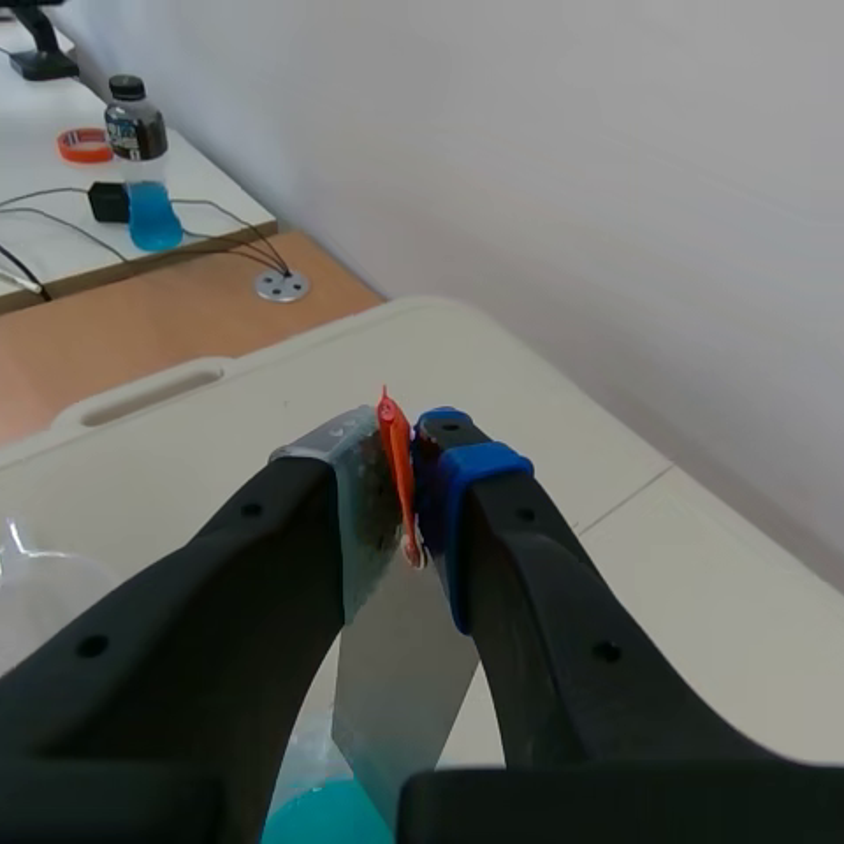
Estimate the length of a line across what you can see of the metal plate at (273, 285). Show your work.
Physical size ≈ 7.1 cm
Opposite edges: (255, 286), (308, 286)
Size in pixels = 308 - 255 = 53 px
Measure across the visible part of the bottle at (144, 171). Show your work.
Physical size ≈ 22.3 cm
Opposite edges: (125, 74), (160, 249)
Size in pixels = sqrt((160 - 125)^2 + (249 - 74)^2) = 178 px
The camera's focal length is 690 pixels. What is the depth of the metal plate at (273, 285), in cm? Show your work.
Distance from the camera = focal length * physical size / size in pixels = 690 * 7.1 / 53 = 92.4 cm
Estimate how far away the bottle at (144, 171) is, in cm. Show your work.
Distance from the camera = focal length * physical size / size in pixels = 690 * 22.3 / 178 = 86.4 cm
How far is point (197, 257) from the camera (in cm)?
96.7
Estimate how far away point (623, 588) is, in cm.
42.1
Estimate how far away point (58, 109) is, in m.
1.191
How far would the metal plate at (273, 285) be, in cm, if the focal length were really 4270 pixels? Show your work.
Distance from the camera = focal length * physical size / size in pixels = 4270 * 7.1 / 53 = 572.0 cm
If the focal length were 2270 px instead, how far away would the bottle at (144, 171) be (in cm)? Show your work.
Distance from the camera = focal length * physical size / size in pixels = 2270 * 22.3 / 178 = 284.4 cm
